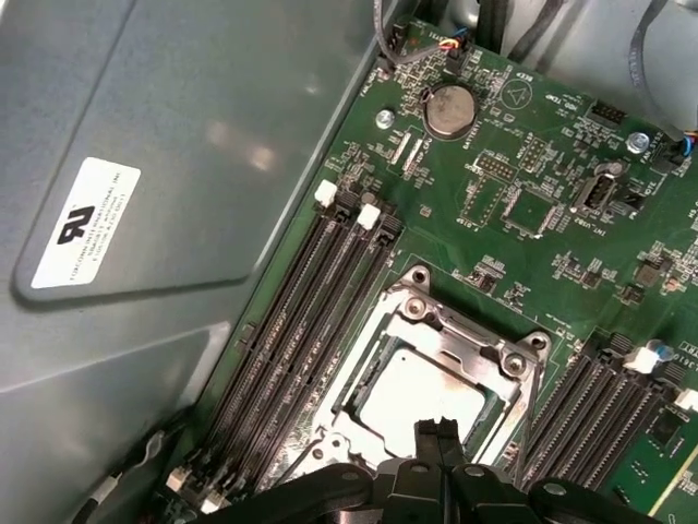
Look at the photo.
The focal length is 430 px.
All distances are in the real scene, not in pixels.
A straight line from the point at (60, 447) to the point at (448, 366) would be 140 millimeters long.
Depth comparison of the point at (516, 86) and the point at (135, 213): the farther is the point at (516, 86).
Looking through the camera, the point at (390, 128) is about 187 millimeters away.
Looking through the camera, the point at (578, 478) is about 173 millimeters away.
